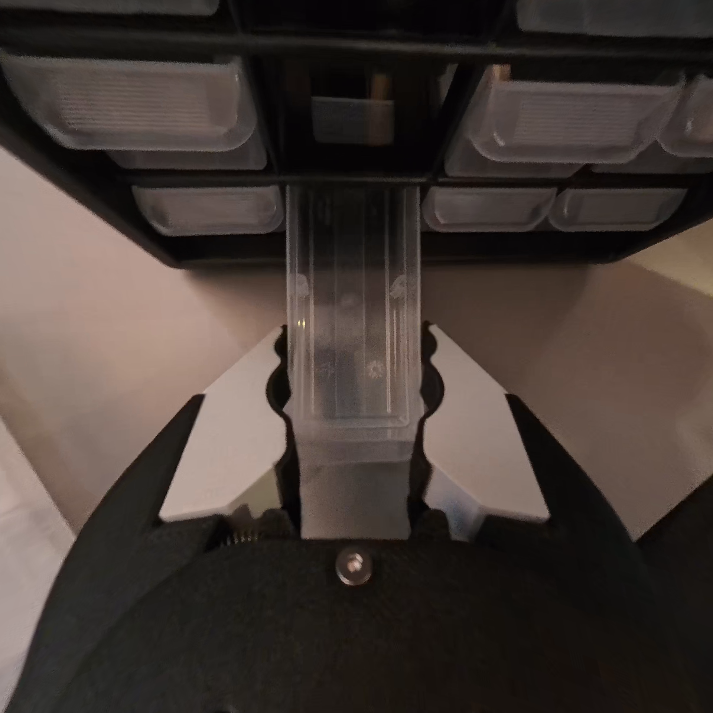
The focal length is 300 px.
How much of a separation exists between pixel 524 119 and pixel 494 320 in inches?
4.50

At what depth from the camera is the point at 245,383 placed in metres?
0.094

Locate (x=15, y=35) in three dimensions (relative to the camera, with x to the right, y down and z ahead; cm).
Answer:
(-7.6, -7.2, 6.7)

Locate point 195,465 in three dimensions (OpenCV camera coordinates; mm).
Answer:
(-37, 25, 69)

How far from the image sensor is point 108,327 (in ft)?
0.551

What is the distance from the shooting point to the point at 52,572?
0.151 meters

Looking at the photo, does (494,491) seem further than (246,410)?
No

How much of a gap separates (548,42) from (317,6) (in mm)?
57

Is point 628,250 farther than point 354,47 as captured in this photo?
Yes

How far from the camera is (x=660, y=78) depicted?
83mm

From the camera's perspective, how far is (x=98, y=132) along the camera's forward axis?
0.083 metres

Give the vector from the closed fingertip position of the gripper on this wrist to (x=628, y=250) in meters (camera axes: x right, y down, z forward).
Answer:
(0.149, -0.043, 0.013)

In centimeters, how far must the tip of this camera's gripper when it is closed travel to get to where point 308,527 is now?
11.4

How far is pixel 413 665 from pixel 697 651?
26.7 cm

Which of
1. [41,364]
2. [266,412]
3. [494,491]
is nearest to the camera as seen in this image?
[494,491]

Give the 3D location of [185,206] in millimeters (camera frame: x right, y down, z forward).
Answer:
(-70, -61, 122)

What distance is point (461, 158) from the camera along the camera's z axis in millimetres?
109

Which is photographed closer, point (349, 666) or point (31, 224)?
point (349, 666)

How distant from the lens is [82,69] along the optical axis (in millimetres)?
73

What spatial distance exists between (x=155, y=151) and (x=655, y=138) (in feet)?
0.522

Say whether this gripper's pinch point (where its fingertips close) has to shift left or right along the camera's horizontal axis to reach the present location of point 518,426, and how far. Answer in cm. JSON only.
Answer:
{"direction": "right", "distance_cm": 4.3}

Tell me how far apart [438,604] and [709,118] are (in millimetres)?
150

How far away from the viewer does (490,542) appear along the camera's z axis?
0.058 metres

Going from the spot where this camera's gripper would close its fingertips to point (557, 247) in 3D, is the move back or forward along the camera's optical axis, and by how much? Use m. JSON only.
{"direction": "forward", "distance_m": 0.019}

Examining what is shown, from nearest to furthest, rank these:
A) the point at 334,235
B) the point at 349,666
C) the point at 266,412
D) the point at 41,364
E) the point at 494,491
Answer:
the point at 349,666
the point at 494,491
the point at 266,412
the point at 334,235
the point at 41,364

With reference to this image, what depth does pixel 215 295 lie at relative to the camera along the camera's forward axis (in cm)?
17.4

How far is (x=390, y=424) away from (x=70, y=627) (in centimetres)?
10.4
